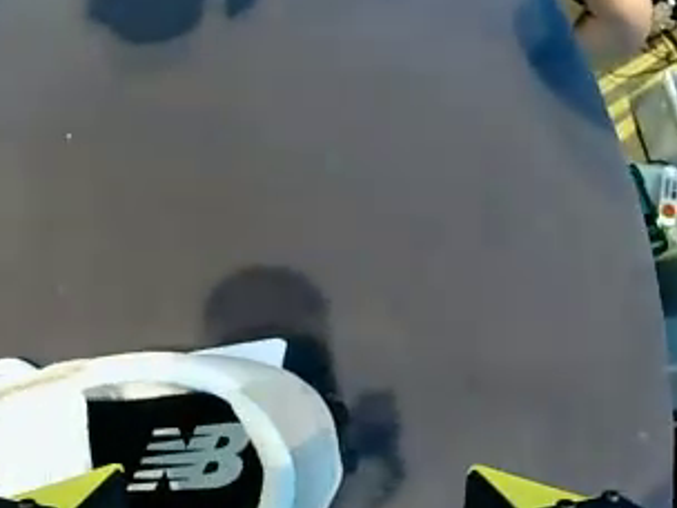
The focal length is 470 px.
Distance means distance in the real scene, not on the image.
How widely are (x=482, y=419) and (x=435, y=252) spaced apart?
10.1 centimetres

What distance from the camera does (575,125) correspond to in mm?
322

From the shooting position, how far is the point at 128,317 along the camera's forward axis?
0.235 meters

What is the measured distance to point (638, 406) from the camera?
0.271m

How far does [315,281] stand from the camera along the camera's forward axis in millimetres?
257

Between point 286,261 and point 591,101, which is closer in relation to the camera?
point 286,261

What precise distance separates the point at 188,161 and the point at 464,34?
0.226 metres

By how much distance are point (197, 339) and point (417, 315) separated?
12.2 centimetres

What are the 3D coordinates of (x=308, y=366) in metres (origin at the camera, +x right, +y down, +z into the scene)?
(-0.016, 0.059, 0.244)

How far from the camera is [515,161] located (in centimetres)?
30.1

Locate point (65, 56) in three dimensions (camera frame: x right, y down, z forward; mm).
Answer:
(-187, -144, 271)

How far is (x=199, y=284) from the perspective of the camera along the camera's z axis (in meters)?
0.246

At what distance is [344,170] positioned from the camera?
0.278 m

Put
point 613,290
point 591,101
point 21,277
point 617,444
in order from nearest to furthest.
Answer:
point 21,277 < point 617,444 < point 613,290 < point 591,101

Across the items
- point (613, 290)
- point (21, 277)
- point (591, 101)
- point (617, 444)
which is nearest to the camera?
point (21, 277)

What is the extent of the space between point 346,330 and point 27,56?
29.6cm

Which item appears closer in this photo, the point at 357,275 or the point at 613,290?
the point at 357,275

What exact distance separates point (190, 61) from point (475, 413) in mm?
282

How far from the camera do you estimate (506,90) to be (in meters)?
0.317

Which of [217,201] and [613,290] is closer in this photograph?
[217,201]

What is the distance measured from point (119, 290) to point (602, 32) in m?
1.084

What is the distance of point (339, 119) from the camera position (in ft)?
0.941

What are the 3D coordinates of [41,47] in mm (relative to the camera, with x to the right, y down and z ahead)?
(-211, -157, 271)
